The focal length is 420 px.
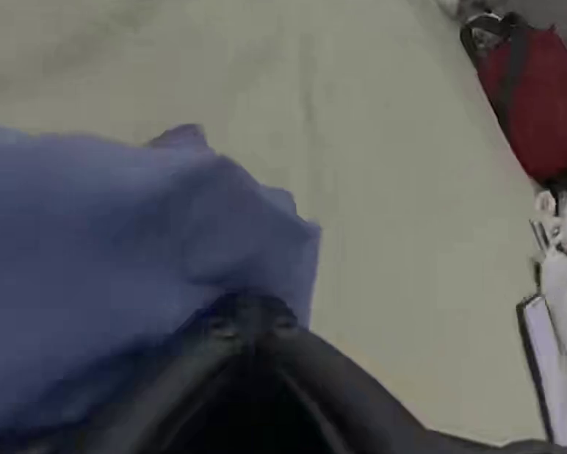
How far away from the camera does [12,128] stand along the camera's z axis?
106mm

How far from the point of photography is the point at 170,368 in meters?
0.08

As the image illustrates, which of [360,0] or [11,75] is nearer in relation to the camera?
[11,75]

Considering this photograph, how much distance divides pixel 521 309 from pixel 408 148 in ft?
0.61

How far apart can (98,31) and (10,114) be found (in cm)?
5.5

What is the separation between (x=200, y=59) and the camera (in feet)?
0.57

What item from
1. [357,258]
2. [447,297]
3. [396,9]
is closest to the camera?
[357,258]

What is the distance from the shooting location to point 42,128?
0.371 ft

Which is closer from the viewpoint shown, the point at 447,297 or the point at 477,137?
the point at 447,297

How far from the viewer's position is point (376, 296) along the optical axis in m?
0.20

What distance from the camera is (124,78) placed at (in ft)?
0.46

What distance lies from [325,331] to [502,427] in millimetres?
188

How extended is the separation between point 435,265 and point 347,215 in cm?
8.7

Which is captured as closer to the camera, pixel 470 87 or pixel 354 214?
pixel 354 214

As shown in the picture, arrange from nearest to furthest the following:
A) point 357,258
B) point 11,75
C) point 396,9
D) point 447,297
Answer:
point 11,75 → point 357,258 → point 447,297 → point 396,9

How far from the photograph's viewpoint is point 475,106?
0.52m

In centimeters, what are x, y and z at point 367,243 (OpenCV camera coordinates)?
(4.3, 0.9, 21.5)

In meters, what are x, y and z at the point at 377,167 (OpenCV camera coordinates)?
(0.058, -0.035, 0.251)

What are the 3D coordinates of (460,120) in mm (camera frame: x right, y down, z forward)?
(198, -109, 430)

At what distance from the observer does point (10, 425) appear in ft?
0.26

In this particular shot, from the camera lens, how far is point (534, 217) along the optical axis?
1.656 ft

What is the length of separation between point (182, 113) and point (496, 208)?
359 mm

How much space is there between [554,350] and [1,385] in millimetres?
429
